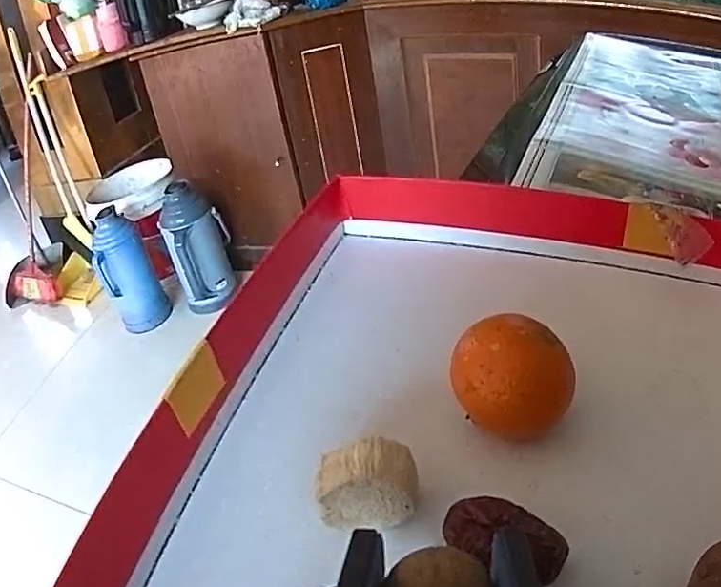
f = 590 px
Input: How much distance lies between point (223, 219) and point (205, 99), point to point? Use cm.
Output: About 36.9cm.
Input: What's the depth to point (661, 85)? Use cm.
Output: About 46.5cm.
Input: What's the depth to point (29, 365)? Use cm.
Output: About 162.5cm.
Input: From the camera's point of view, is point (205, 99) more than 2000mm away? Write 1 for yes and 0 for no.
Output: 0
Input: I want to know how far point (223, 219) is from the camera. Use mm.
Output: About 1678mm.
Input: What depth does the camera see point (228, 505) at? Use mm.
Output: About 154mm.
